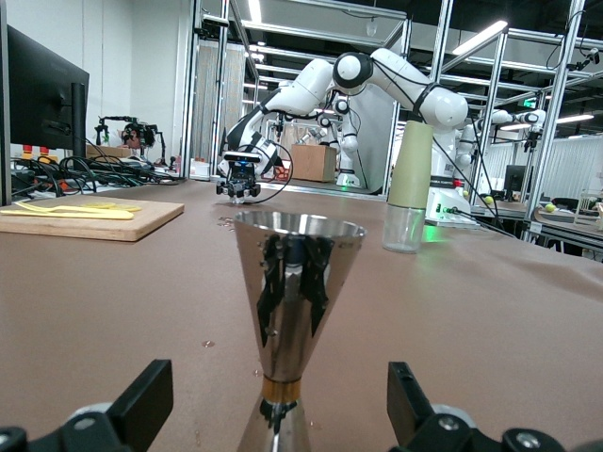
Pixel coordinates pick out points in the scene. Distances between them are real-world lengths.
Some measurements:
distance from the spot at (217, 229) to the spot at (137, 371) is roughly 47.6 cm
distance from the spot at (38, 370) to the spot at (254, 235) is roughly 19.1 cm
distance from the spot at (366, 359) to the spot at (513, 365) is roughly 12.0 cm
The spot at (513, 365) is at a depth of 28.4 cm.
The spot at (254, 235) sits 11.5 cm from the camera.
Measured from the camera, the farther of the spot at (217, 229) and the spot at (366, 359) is the spot at (217, 229).
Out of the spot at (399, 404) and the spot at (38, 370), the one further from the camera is the spot at (38, 370).
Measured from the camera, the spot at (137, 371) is 22.3 cm away.
